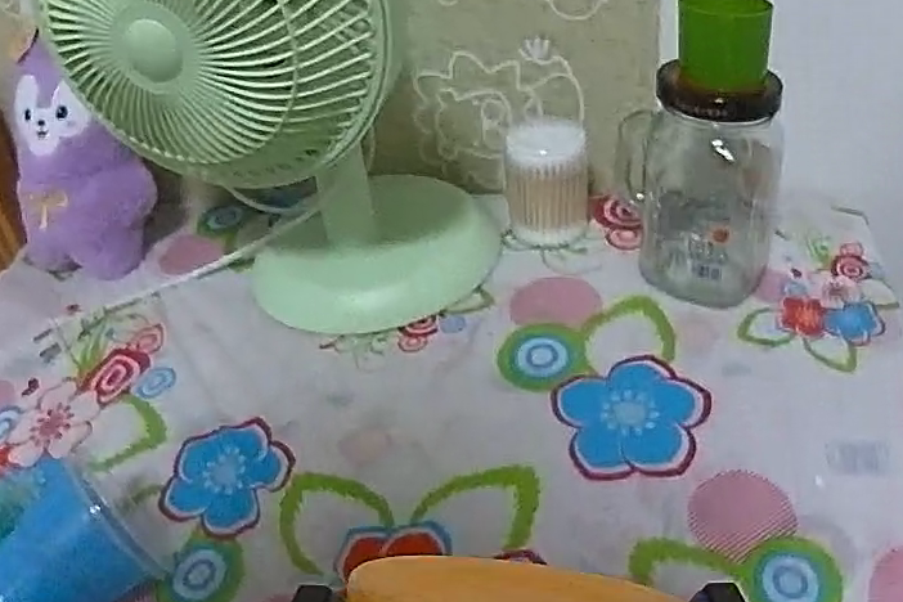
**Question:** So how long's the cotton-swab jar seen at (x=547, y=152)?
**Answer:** That's around 8.9 cm.

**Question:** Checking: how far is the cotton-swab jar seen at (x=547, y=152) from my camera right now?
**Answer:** It's about 49.9 cm away.

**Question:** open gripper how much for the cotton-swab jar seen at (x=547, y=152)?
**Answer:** It measures about 5.5 cm.

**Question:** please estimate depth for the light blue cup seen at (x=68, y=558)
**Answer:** About 31.4 cm from the camera.

